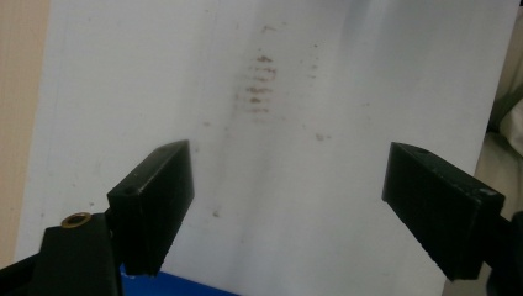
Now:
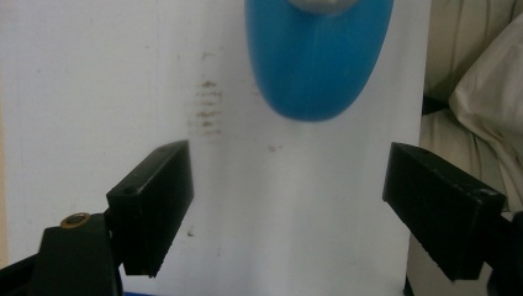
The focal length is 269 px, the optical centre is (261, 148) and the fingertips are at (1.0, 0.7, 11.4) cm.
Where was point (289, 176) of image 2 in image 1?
[332, 169]
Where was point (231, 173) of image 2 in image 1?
[271, 157]
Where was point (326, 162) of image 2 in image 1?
[375, 159]
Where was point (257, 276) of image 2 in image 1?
[279, 271]
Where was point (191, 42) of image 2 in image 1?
[254, 12]
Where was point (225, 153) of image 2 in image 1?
[268, 134]
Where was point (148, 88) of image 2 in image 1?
[200, 53]
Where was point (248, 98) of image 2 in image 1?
[304, 80]
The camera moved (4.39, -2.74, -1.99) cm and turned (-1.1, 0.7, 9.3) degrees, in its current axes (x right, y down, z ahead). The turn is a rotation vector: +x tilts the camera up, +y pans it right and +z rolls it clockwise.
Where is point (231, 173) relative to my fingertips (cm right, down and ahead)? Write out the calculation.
Match in image 1: (271, 157)
Lens distortion: small
With the camera's turn undone = (271, 157) rotated by (1.1, -0.7, -9.3) degrees = (269, 150)
Disparity in x = 269 - 231 = 38 px
Pixels from centre = 269 - 261 = 8 px
Depth = (focal length × move right - pixels from centre × move ahead) / disparity = (269 × 4.39 - 8 × (-1.99)) / 38 = (1180.91 - (-15.92)) / 38 = 1196.83 / 38 = 31.5 cm
Right of the camera = (x - centre x) × depth / focal length = (231 - 261) × 31.5 / 269 = -3.5 cm
Down from the camera = (y - centre y) × depth / focal length = (173 - 148) × 31.5 / 269 = 2.9 cm
Offset = (right, down, depth) - fingertips = (-3.5, 2.9, 31.5) - (1.0, 0.7, 11.4) = (-4.5, 2.2, 20.1) cm
Between the fingers? no
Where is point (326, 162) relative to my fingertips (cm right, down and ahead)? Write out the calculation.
Match in image 1: (375, 159)
Lens distortion: small
With the camera's turn undone = (375, 159) rotated by (1.1, -0.7, -9.3) degrees = (371, 136)
Disparity in x = 371 - 326 = 45 px
Pixels from centre = 371 - 261 = 110 px
Depth = (focal length × move right - pixels from centre × move ahead) / disparity = (269 × 4.39 - 110 × (-1.99)) / 45 = (1180.91 - (-218.9)) / 45 = 1399.81 / 45 = 31.1 cm
Right of the camera = (x - centre x) × depth / focal length = (326 - 261) × 31.1 / 269 = 7.5 cm
Down from the camera = (y - centre y) × depth / focal length = (162 - 148) × 31.1 / 269 = 1.6 cm
Offset = (right, down, depth) - fingertips = (7.5, 1.6, 31.1) - (1.0, 0.7, 11.4) = (6.5, 0.9, 19.7) cm
Between the fingers? no
